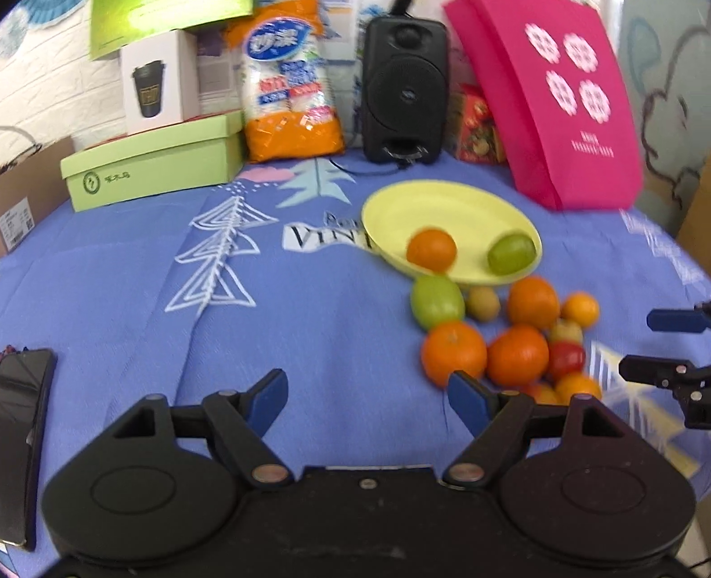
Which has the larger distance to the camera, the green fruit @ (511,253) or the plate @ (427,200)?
The plate is the farther one.

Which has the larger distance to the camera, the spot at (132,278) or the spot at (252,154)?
The spot at (252,154) is the farther one.

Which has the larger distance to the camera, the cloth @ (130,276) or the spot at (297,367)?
The cloth @ (130,276) is the farther one.

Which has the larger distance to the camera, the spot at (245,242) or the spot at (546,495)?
The spot at (245,242) is the farther one.

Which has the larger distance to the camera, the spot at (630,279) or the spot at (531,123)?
The spot at (531,123) is the farther one.

